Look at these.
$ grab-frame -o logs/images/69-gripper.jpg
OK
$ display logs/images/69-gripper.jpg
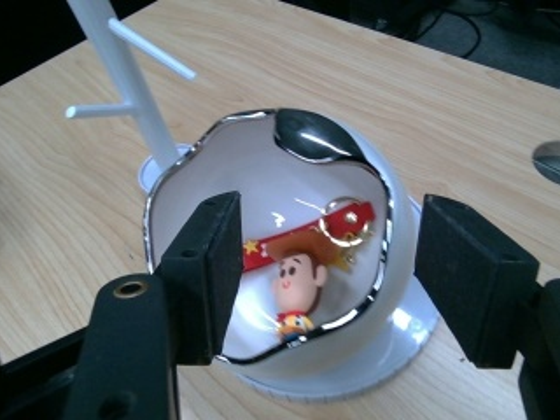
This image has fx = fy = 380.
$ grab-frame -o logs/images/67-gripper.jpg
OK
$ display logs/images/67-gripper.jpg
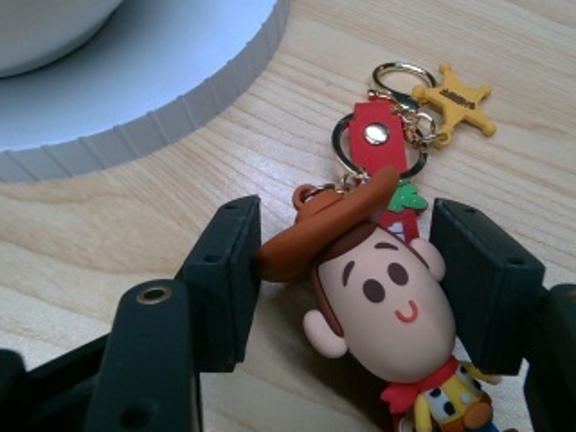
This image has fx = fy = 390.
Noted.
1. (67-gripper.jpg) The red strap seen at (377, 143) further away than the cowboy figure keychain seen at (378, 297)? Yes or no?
Yes
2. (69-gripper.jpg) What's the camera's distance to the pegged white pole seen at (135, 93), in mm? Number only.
252
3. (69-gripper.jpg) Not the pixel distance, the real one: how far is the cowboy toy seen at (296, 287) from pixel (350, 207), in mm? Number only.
60
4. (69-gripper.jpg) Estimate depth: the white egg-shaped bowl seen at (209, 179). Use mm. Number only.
224
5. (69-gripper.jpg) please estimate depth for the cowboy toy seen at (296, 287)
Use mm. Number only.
198
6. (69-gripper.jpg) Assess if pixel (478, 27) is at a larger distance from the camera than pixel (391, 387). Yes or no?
Yes
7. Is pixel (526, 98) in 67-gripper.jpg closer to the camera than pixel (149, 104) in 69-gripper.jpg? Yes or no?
Yes
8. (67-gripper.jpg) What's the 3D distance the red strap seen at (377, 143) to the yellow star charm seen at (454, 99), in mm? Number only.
39
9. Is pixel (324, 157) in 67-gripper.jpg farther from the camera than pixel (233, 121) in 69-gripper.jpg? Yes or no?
No
